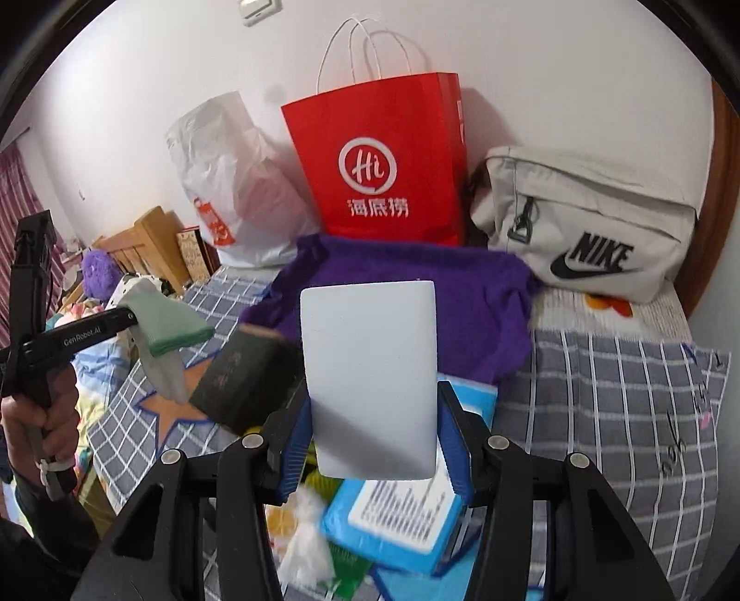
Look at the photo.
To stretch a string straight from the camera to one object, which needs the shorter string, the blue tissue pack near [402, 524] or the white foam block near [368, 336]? the white foam block
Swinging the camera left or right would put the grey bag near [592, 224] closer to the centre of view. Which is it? right
